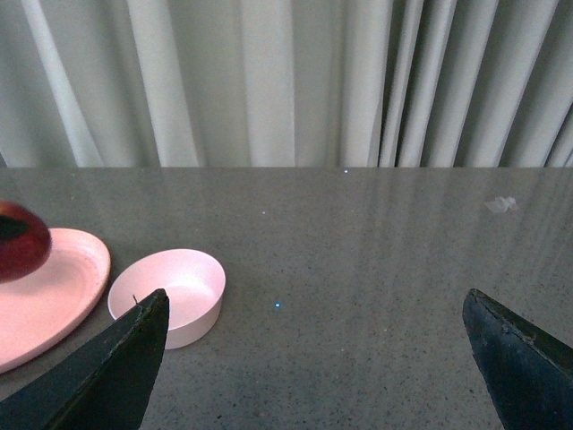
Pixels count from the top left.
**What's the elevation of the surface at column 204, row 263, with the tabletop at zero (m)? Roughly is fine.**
0.03 m

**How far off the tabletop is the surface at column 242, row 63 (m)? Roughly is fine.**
0.20 m

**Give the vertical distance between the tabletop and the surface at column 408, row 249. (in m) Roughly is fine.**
0.00 m

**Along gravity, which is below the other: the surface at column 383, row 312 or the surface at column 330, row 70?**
the surface at column 383, row 312

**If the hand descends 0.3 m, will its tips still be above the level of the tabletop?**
no

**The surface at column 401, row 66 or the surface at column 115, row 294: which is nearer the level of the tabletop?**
the surface at column 115, row 294

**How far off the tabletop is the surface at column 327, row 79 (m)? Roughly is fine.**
0.17 m

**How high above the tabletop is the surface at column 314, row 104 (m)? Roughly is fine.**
0.13 m

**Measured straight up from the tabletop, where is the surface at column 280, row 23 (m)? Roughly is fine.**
0.26 m

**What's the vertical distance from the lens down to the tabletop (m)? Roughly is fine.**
0.31 m

